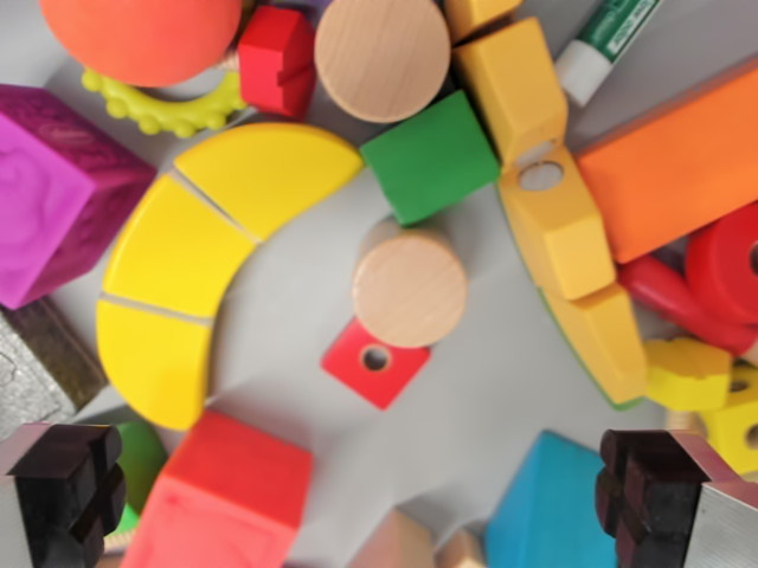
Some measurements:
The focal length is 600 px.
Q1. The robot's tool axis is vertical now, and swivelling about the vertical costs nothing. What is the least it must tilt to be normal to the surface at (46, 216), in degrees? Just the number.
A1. 4

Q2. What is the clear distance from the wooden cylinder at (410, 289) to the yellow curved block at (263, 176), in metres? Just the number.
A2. 0.020

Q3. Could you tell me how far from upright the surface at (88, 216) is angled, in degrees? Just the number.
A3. 4

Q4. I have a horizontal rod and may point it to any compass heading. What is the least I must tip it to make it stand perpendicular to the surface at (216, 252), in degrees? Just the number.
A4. 74

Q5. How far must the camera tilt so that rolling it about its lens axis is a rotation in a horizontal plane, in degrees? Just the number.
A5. 16

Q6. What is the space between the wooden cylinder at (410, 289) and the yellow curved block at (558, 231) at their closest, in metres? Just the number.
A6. 0.026

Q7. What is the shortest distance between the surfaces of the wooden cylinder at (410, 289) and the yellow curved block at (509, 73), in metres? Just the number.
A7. 0.032

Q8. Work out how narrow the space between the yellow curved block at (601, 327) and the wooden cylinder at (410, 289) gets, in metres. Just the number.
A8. 0.037

